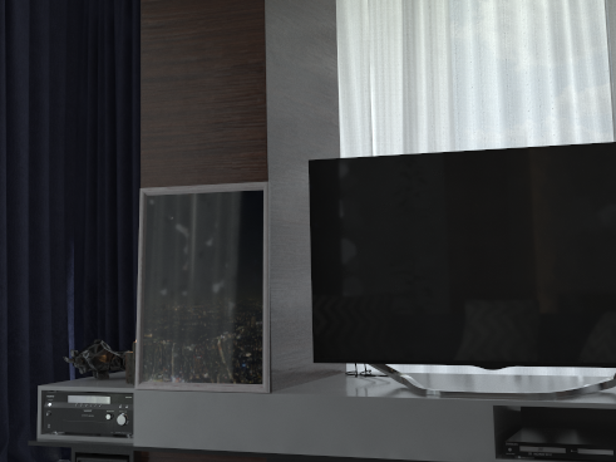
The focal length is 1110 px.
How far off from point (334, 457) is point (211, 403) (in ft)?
1.50

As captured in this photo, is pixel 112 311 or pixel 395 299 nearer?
pixel 395 299

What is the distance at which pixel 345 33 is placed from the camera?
5.34 metres

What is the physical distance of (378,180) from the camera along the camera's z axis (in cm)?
384

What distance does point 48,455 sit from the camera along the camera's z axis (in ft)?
18.0

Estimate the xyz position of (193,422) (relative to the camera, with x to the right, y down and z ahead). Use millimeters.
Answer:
(-387, 639, 3830)

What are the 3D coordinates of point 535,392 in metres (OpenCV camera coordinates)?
(0.70, 0.49, 3.55)

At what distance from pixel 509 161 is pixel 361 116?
5.53ft

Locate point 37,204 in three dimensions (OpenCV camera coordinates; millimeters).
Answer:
(-1327, -130, 5397)

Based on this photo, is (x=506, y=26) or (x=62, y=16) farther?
(x=62, y=16)

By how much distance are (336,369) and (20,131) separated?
1.96 meters

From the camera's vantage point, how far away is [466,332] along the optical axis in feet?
12.2

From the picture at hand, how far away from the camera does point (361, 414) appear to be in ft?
11.9

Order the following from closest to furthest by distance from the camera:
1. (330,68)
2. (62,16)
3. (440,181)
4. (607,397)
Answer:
(607,397) < (440,181) < (330,68) < (62,16)

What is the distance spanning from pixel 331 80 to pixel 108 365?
1.43 meters

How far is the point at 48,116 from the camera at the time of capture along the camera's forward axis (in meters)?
5.44

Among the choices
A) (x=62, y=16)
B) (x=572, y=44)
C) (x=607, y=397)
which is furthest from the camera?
(x=62, y=16)

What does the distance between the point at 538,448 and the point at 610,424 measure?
0.49 meters

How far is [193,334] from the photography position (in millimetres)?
3866

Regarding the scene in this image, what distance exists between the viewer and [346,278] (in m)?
3.87

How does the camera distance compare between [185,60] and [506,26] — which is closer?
[185,60]

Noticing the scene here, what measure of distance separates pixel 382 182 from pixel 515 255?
0.51 m

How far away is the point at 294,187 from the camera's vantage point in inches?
160
